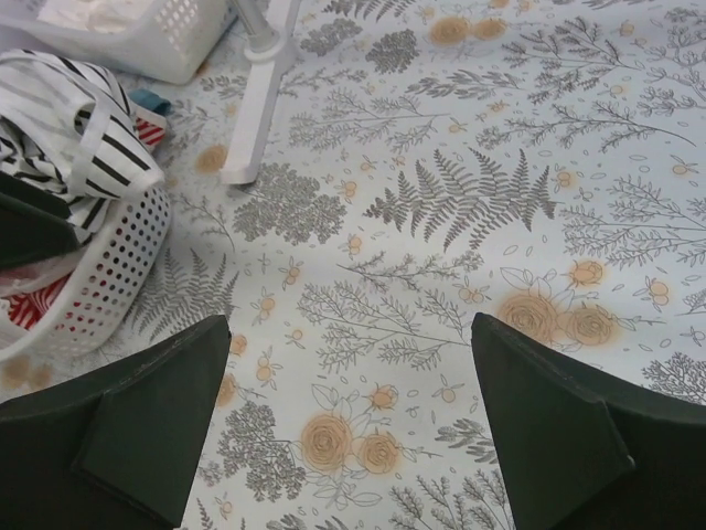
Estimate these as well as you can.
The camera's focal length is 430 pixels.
How far off is the spot at 466,499 from whoever took this picture in inches?
=> 11.0 in
How far off is the spot at 284,230 from whoever took this picture in inches?
=> 16.2 in
From where this photo was taken, how far away is the spot at 408,130 in inches?
=> 16.2 in
I'd like the distance from the camera to the spot at 415,145. Give it in inches.
=> 15.8 in
Tell me how far into the scene the spot at 274,409 sits, measured from the camera. Give it in inches.
=> 13.6 in
